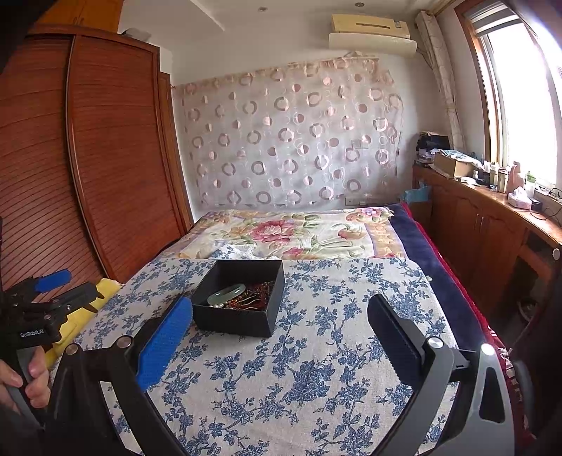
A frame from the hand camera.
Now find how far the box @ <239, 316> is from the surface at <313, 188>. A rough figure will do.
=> Best guess: 2.0 m.
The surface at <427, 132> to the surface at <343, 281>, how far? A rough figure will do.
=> Roughly 2.1 m.
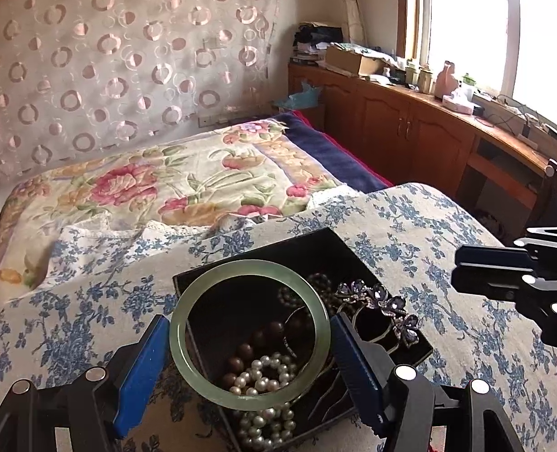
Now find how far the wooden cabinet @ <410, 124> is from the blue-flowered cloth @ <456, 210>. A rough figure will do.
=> Best guess: 1.1 m.
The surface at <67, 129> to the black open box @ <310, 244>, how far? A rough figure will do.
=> Roughly 2.0 m.
